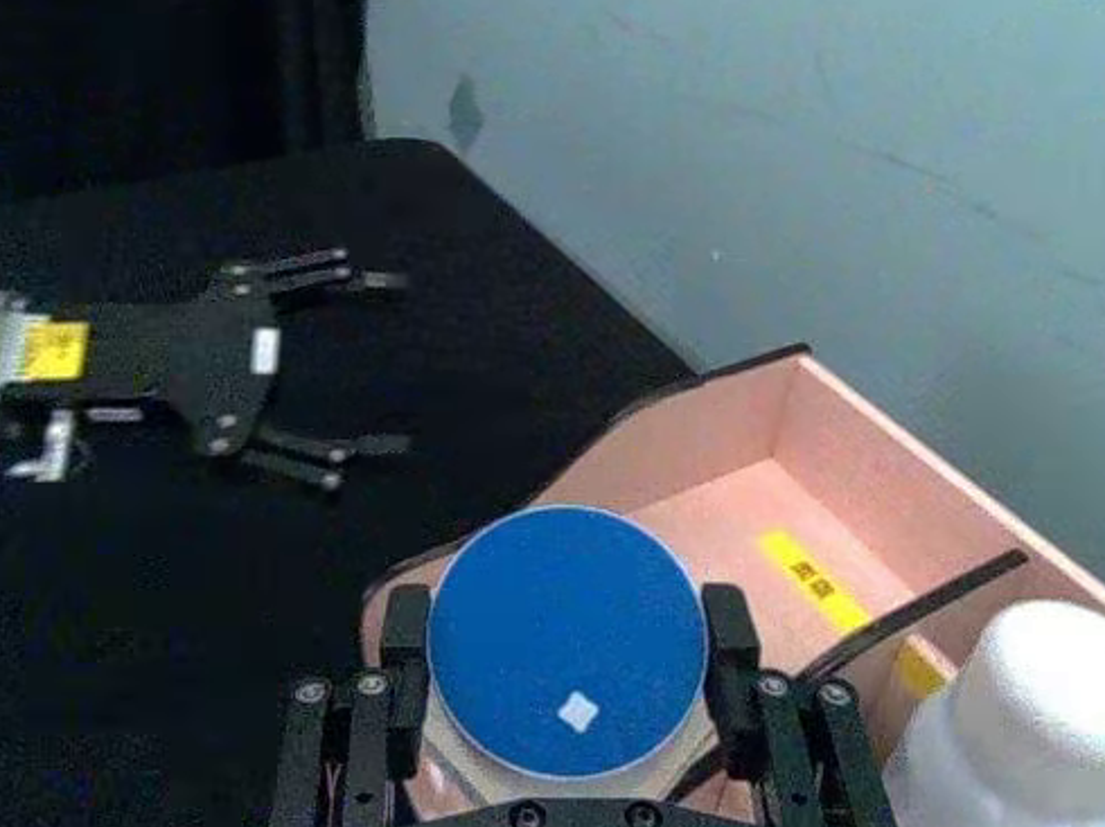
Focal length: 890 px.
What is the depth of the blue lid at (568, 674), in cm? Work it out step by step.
Physical size ~ 4.4 cm
Edge pixels: (568, 508), (568, 776)
Size in pixels = 776 - 508 = 268 px
Distance = focal length * physical size / size in pixels = 890 * 4.4 / 268 = 14.6 cm
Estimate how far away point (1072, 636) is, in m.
0.175
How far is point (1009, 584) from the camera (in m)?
0.273
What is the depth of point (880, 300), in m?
0.426
